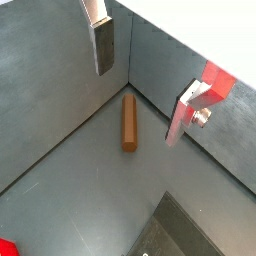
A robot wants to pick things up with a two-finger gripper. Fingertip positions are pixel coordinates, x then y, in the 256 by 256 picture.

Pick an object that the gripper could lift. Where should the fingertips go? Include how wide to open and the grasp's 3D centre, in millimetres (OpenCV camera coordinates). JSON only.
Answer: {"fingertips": [[117, 124], [141, 125]], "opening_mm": 53, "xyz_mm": [9, -7, 348]}

